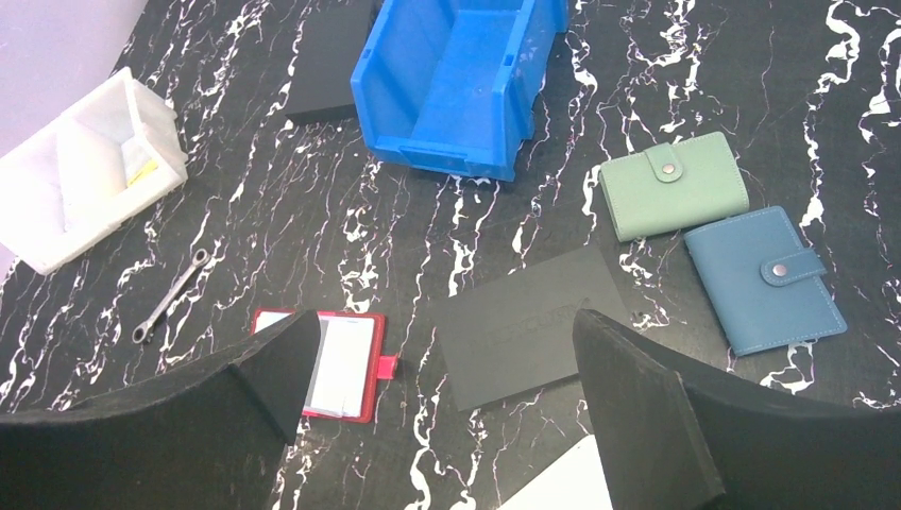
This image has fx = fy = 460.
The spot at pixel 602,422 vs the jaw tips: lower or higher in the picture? The spot at pixel 602,422 is lower in the picture.
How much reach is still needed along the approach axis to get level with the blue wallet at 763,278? That'd be 0.127 meters.
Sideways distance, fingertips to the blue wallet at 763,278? It's 0.240 meters to the right.
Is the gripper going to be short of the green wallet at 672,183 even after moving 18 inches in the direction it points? No.
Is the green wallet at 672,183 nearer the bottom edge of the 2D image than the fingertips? No.
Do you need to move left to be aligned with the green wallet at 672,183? No.
